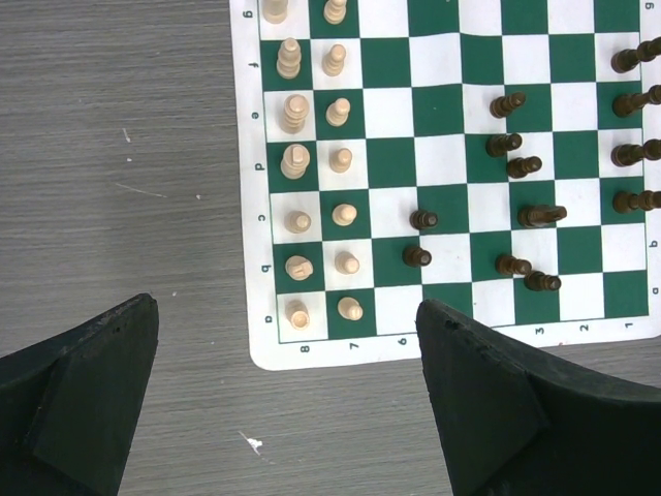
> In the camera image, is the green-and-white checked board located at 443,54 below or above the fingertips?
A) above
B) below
A) above
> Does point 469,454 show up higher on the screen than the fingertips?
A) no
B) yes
A) no
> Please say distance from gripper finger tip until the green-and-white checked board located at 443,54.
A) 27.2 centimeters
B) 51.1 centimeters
A) 27.2 centimeters
